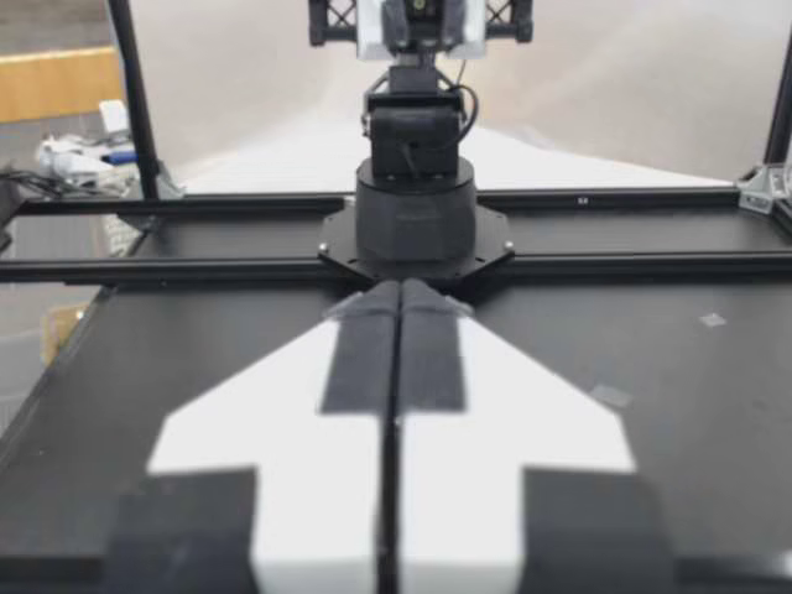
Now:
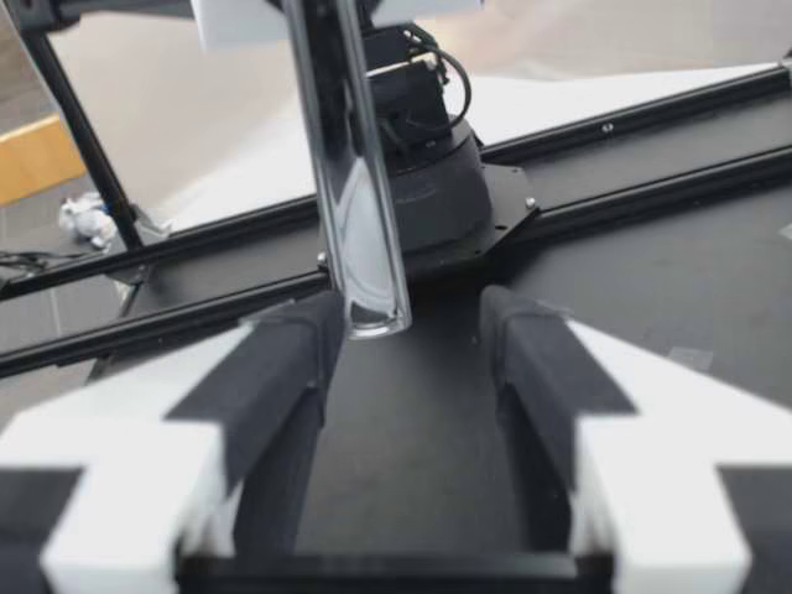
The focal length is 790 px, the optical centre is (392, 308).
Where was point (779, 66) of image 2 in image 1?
[733, 185]
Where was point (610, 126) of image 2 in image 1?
[585, 200]
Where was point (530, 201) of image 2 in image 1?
[508, 244]
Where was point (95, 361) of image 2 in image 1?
[101, 288]
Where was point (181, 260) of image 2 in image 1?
[189, 220]
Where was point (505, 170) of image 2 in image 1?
[492, 213]
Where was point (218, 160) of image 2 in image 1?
[242, 141]
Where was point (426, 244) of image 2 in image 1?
[415, 258]
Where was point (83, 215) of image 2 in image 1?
[61, 156]
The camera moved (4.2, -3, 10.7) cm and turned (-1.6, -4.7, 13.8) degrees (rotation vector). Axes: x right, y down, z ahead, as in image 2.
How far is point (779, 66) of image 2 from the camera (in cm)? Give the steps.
In image 1: (733, 185)
Lens distortion: small
With the camera's turn undone = (733, 185) rotated by (1.6, 4.7, -13.8) degrees = (770, 68)
Disparity in x = 770 - 779 = -9 px, too small to triangulate
Estimated depth ≈ 84.9 cm
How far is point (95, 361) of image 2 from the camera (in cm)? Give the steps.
In image 1: (101, 288)
Lens distortion: small
With the camera's turn undone = (101, 288) rotated by (1.6, 4.7, -13.8) degrees = (173, 327)
Disparity in x = 173 - 95 = 78 px
Pixels from centre = 173 - 392 = -219 px
Depth = (focal length * move right - pixels from centre * move ahead) / disparity = (790 * 4.2 - (-219) * 10.7) / 78 = (3318 - (-2343.3)) / 78 = 5661.3 / 78 = 72.6 cm
